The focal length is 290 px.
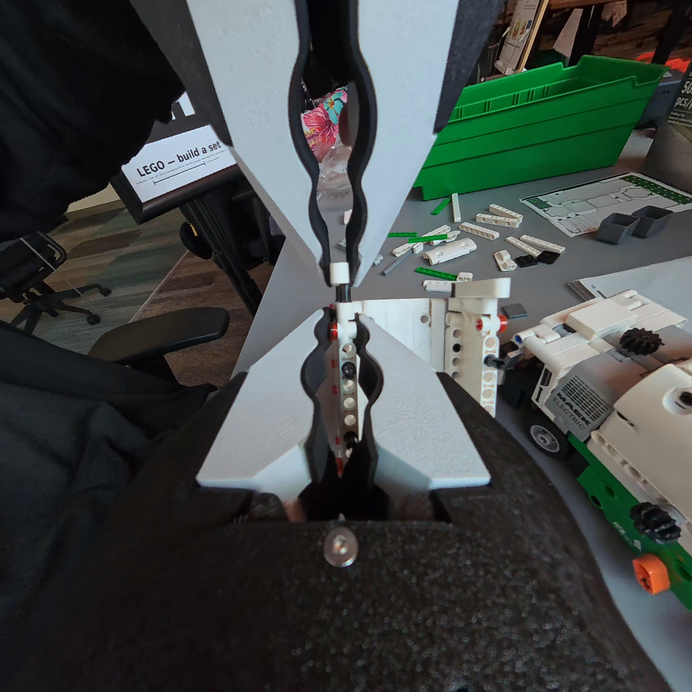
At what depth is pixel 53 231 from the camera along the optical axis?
3.551 m

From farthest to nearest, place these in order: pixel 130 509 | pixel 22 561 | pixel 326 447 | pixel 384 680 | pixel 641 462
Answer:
pixel 22 561
pixel 641 462
pixel 326 447
pixel 130 509
pixel 384 680

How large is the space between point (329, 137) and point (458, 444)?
0.686 m

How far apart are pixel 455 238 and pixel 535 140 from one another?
0.184 meters

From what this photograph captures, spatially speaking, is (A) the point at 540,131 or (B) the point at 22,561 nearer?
(B) the point at 22,561

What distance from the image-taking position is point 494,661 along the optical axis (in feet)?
0.126

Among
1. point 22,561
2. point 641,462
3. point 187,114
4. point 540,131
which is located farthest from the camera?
point 187,114

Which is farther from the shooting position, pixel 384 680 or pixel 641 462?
pixel 641 462

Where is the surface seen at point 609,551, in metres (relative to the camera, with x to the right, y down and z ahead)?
(0.133, 0.104, 0.147)

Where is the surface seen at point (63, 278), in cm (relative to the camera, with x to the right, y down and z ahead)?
(-245.2, -58.8, 252.4)

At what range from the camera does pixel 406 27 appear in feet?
0.233

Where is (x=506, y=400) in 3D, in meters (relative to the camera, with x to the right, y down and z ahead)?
(0.110, 0.037, 0.198)

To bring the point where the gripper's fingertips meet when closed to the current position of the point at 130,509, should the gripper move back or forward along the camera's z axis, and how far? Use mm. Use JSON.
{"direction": "back", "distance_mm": 94}

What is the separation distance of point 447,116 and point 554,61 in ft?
15.871

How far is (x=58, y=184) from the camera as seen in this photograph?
25.7 cm

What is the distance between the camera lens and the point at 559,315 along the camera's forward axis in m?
0.162

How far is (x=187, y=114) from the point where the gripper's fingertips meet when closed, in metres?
0.550

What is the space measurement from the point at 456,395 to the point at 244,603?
6.8 centimetres

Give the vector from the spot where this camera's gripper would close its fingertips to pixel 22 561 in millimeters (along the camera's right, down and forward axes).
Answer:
(-249, 182, 72)

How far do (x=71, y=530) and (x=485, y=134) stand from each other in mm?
632

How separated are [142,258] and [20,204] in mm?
2795

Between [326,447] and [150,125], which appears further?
[150,125]

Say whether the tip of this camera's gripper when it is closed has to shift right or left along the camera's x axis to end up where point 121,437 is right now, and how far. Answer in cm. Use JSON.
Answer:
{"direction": "left", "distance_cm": 24.3}

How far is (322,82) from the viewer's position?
0.140 metres

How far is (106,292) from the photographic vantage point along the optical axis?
85.72 inches

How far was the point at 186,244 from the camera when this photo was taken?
4.199 ft

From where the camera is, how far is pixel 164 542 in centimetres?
5.4
